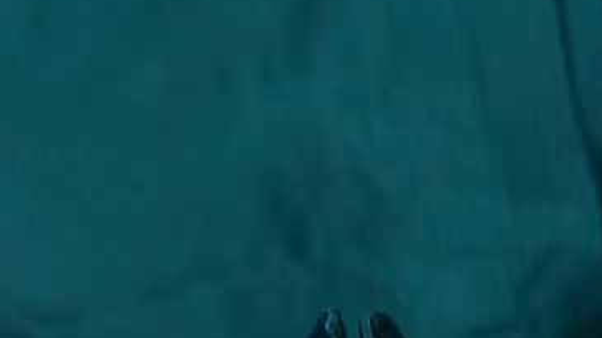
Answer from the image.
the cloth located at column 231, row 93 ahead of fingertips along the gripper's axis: 12.5 cm
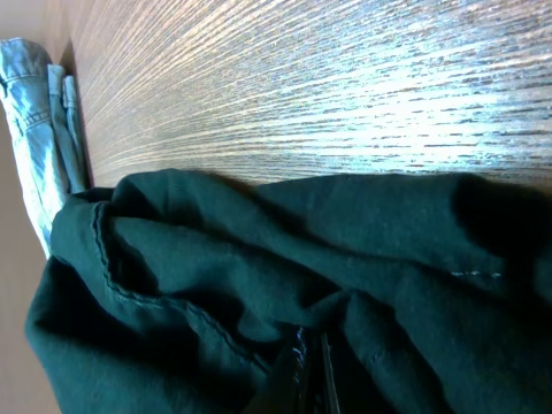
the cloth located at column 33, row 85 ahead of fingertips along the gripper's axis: 32.3 cm
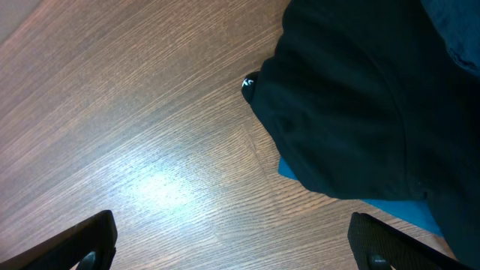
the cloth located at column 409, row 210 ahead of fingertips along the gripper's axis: 8.0 cm
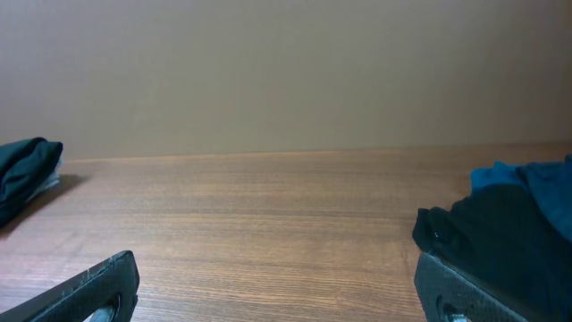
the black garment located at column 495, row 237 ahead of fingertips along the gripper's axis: 18.0 cm
